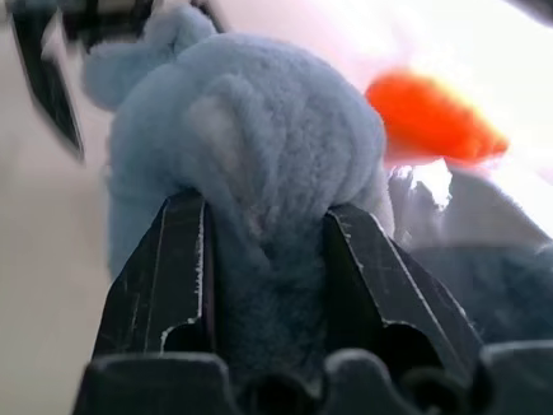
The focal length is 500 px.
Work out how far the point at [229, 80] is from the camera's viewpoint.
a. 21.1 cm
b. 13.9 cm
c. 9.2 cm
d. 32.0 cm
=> c. 9.2 cm
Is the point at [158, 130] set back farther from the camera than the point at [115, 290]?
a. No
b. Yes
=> b. Yes
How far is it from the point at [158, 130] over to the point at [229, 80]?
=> 1.7 cm.
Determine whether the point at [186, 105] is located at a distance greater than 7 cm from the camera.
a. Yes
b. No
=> a. Yes
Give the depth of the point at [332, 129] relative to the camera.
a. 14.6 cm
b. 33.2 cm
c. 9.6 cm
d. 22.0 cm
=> c. 9.6 cm
